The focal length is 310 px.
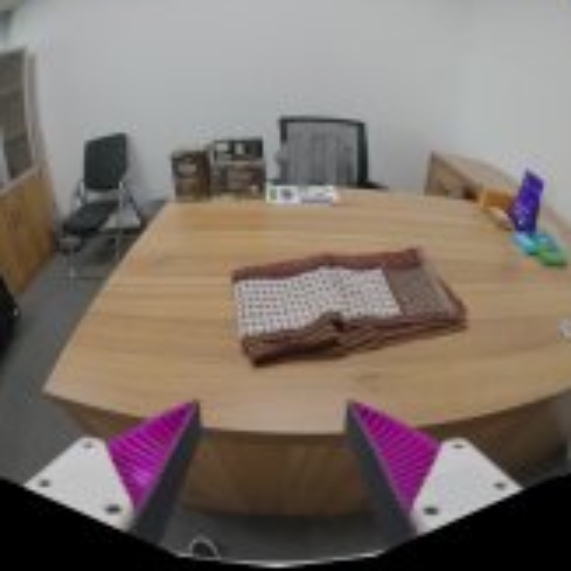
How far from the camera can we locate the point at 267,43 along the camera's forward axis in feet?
4.517

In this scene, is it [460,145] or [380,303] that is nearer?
[380,303]

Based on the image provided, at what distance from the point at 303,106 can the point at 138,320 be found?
5.551 ft

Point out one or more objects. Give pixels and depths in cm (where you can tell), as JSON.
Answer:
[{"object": "towel", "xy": [341, 303], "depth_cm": 44.0}, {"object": "cabinet", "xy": [1, 138]}, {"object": "wooden table", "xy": [201, 338], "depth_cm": 41.5}]

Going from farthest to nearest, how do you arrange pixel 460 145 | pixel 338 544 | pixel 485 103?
pixel 460 145 → pixel 485 103 → pixel 338 544

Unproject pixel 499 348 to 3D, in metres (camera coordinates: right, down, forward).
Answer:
(0.341, 0.098, 0.392)

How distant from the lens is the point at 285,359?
391 mm

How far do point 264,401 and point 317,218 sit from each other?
480mm

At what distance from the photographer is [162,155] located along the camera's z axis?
1.796 metres

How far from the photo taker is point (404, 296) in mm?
464

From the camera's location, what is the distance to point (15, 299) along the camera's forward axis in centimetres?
151.7

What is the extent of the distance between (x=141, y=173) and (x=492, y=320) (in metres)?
2.125

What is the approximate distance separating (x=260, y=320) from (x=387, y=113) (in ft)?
5.923

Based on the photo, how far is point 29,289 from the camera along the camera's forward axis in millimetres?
1640

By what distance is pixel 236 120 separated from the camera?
1.686 m

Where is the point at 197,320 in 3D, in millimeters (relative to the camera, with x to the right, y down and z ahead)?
(-130, 52, 442)

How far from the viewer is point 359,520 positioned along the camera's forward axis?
2.401ft

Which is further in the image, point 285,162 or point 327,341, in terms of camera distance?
point 285,162
